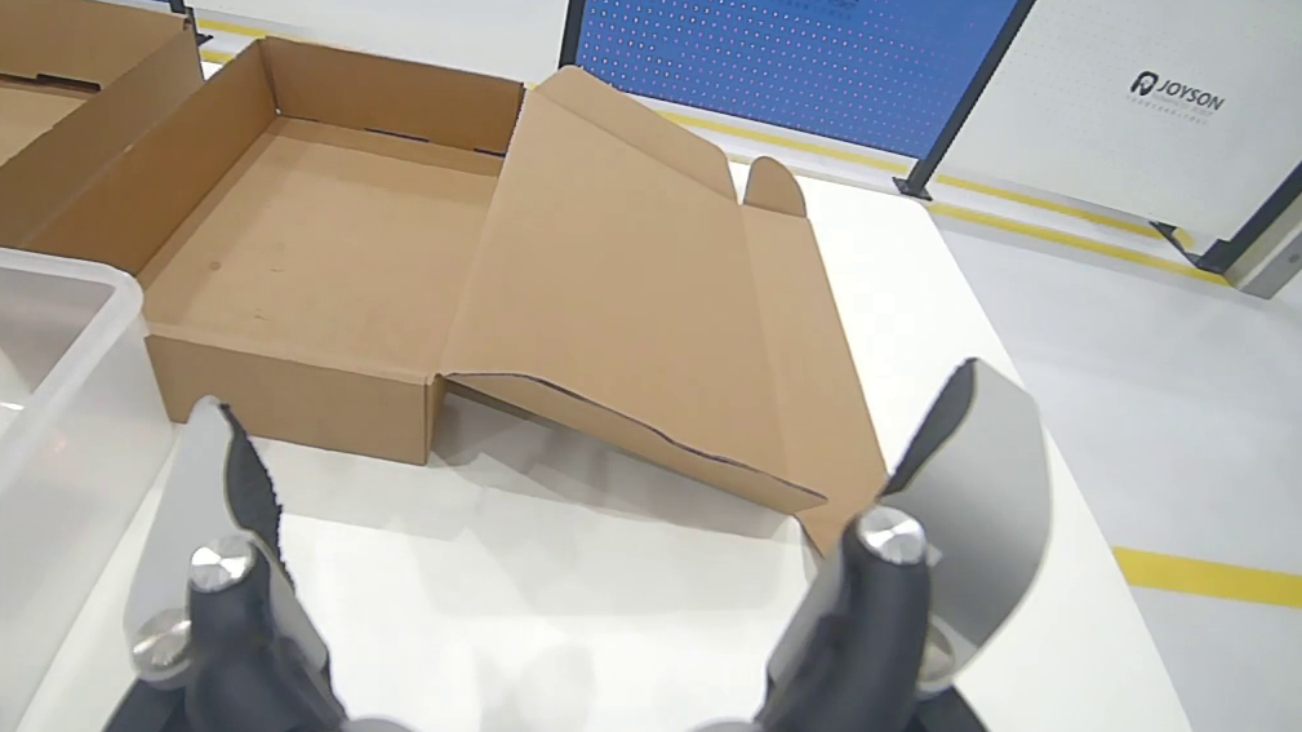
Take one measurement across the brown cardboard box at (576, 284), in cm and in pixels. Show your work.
Physical span ≈ 48.0 cm
Edge pixels: (89, 185), (842, 338)
Span in the image = √((842 - 89)² + (338 - 185)²) = 768 px
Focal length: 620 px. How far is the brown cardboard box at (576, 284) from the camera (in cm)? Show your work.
Distance from the camera = focal length × physical span / span in the image = 620 × 48.0 / 768 = 38.8 cm
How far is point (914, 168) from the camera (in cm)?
237.5
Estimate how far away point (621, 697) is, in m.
0.259
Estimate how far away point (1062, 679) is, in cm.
29.4
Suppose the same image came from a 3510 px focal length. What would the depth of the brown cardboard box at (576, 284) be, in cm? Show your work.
Distance from the camera = focal length × physical span / span in the image = 3510 × 48.0 / 768 = 219.4 cm
